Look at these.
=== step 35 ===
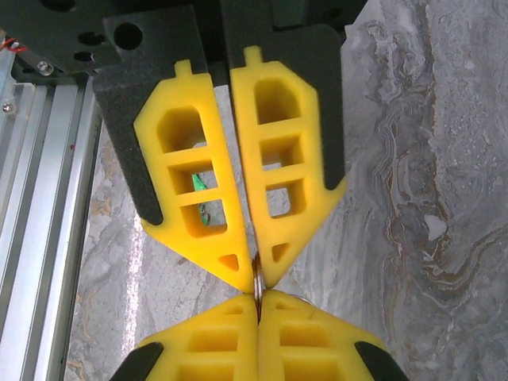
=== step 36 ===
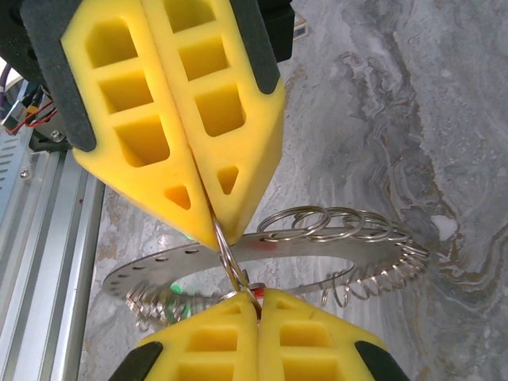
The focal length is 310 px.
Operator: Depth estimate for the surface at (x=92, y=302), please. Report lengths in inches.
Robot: 9.8
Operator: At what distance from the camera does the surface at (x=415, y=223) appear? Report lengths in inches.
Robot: 9.8
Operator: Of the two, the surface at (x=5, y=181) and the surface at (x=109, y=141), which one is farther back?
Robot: surface at (x=5, y=181)
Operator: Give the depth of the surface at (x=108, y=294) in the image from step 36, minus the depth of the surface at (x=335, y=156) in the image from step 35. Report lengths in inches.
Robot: 6.7
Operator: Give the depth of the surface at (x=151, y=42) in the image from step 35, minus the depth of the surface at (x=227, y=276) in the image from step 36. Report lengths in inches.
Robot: -7.0
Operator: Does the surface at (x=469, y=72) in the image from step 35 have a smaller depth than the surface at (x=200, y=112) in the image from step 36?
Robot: No.
